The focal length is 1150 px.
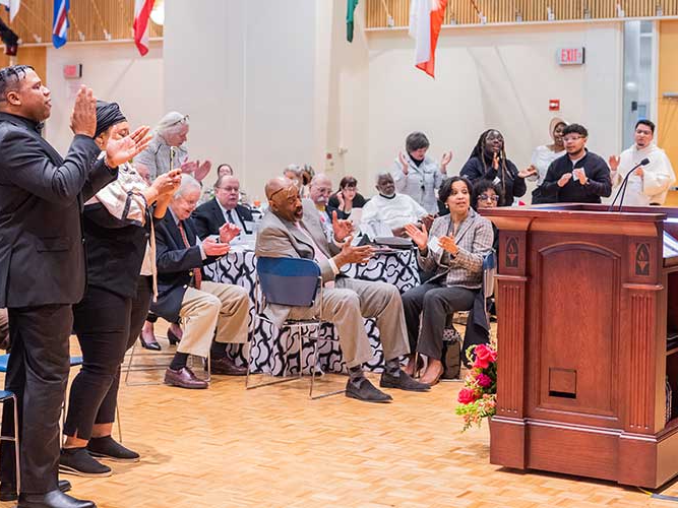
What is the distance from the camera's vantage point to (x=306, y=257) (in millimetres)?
6436

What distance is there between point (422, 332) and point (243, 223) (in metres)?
2.28

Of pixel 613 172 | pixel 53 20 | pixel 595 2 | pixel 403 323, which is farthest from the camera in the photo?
pixel 53 20

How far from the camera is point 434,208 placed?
404 inches

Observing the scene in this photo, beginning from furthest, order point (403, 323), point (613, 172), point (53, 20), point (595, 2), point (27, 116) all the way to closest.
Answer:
point (53, 20) > point (595, 2) > point (613, 172) > point (403, 323) > point (27, 116)

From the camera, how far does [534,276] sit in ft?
14.8

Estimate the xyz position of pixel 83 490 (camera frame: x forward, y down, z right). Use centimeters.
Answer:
(446, 90, -97)

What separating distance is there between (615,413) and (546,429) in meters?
0.29

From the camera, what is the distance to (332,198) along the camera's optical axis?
431 inches

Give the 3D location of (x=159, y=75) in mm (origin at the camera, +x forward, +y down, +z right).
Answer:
(14683, -2252, -2268)

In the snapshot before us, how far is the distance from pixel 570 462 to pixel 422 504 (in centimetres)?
66

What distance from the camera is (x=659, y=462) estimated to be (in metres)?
4.32

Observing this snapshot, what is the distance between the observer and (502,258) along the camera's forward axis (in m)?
4.56

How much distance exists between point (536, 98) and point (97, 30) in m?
5.97

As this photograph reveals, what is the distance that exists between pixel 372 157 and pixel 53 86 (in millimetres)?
4698

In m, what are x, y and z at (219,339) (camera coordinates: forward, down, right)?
(6.76, 0.50, -0.70)

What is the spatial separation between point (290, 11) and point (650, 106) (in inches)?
157

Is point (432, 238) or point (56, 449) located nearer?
point (56, 449)

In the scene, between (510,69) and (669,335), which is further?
(510,69)

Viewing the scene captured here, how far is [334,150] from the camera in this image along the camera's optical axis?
1297 cm

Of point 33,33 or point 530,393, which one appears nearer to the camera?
point 530,393

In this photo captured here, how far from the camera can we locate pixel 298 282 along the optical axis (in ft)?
20.4

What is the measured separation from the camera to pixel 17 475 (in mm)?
4234
